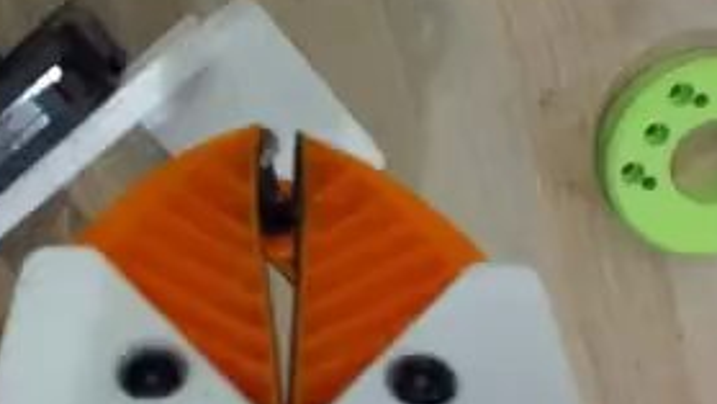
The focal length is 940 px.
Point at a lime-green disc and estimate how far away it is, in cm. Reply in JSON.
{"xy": [702, 96], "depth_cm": 39.0}
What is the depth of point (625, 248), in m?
0.426
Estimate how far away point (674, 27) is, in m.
0.396
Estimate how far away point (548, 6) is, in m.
0.393
